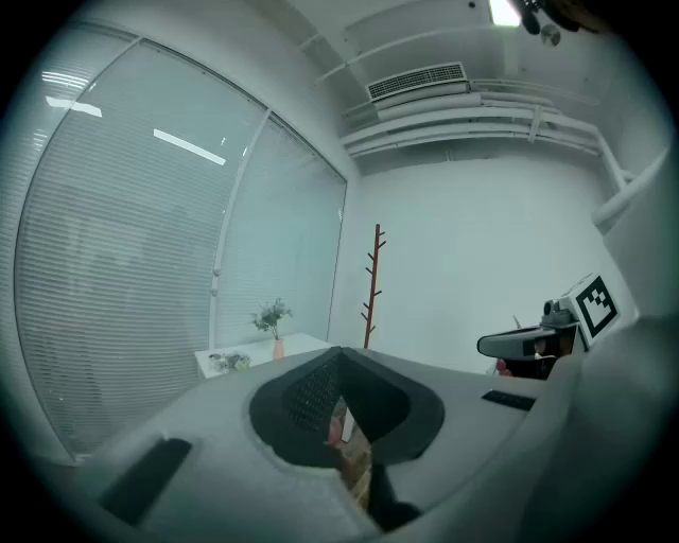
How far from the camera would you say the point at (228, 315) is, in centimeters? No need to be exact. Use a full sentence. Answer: In this image, the depth of the point at (228, 315) is roughly 81 cm.
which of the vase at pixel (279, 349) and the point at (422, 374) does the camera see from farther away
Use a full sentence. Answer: Depth comparison of the vase at pixel (279, 349) and the point at (422, 374): the farther is the vase at pixel (279, 349).
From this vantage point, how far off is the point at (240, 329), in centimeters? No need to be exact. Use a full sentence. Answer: The range from the camera to the point at (240, 329) is 87 cm.
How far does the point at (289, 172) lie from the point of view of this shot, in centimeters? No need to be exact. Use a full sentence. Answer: From where the picture was taken, the point at (289, 172) is about 108 cm away.
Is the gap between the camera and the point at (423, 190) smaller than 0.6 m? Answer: no
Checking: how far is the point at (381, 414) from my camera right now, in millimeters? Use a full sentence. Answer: Seen from the camera, the point at (381, 414) lies at a depth of 64 mm.
